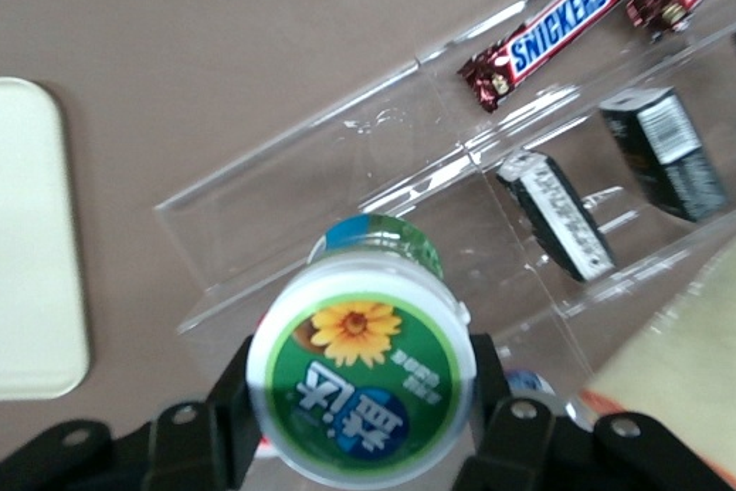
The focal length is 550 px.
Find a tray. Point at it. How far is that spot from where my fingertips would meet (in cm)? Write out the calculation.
Where the fingertips would meet: pixel (373, 354), depth ≈ 15.5 cm
Tray: pixel (3, 236), depth ≈ 44.7 cm
Forward = object depth − fingertip depth = 44.7 − 15.5 = 29.2 cm
Right of the fingertips ≈ -32.4 cm
Down from the fingertips ≈ 0.4 cm
Distance = √(forward² + right² + down²) = √(29.2² + (-32.4)² + 0.4²) = 43.6 cm
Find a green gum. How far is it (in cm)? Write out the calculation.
Pixel: (363, 375)
Edges: (281, 294), (460, 430)
Size in the image = √((460 − 281)² + (430 − 294)²) = 225 px
True size ≈ 5.3 cm
Depth = focal length × true size ÷ size in the image = 550 × 5.3 ÷ 225 = 13.0 cm
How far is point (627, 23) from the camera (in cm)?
41.9
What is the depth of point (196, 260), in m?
0.45
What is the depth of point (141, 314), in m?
0.46
